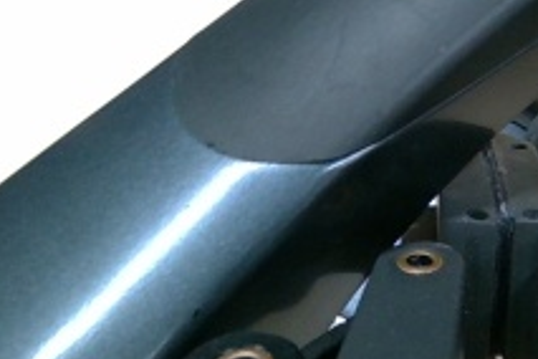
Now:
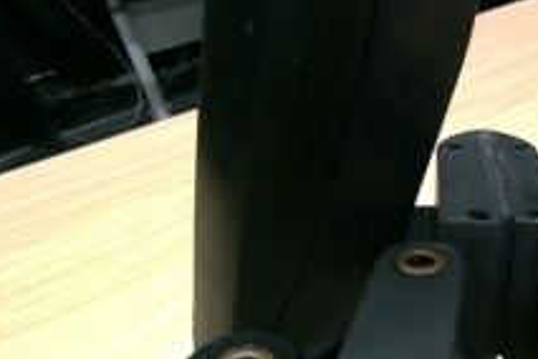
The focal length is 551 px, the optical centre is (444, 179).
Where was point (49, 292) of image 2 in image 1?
out of view
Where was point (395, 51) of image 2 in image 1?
moved
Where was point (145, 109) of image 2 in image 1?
out of view
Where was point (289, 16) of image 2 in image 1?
moved
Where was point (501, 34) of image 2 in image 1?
out of view
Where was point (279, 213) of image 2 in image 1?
moved
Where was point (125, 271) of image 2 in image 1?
out of view
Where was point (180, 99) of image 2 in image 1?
out of view
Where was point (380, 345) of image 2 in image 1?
on the gripper
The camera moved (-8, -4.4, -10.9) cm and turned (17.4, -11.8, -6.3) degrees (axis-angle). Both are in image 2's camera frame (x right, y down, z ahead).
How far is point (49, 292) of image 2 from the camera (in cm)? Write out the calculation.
Match in image 1: out of view, so can't triangulate
Depth ≈ 33.4 cm
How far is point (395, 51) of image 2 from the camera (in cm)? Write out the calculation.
Match in image 1: it moved, so can't triangulate
Depth ≈ 7.3 cm
